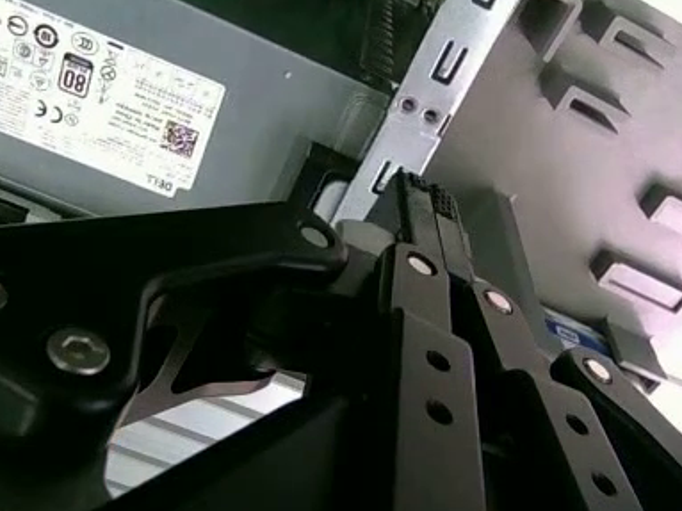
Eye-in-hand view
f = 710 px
(1) Calculate the distance from the spot at pixel 203,312 to the spot at pixel 421,210. I need it in mm. Digits only.
Solution: 64
(2) Calculate the distance from the spot at pixel 579,91 to the spot at pixel 63,187. I need it in mm. Digits only.
Solution: 233
(3) Calculate the distance from the spot at pixel 638,4 to the spot at pixel 501,456. I need it in mm. Digits only.
Solution: 304
(4) Distance from camera: which is greater, the spot at pixel 579,91 or the spot at pixel 435,335?
Solution: spot at pixel 579,91
(5) Of the spot at pixel 63,187 and the spot at pixel 203,312, which is a longer way from the camera?
Solution: spot at pixel 63,187
(6) please estimate depth for the spot at pixel 421,210
I need it in mm. Digits only.
Solution: 152
(7) At what distance from the camera does the spot at pixel 501,456 appear (mm)? Digits only.
Solution: 95
(8) Check whether the distance from the camera to the spot at pixel 638,4 exceeds 600 mm.
Solution: No
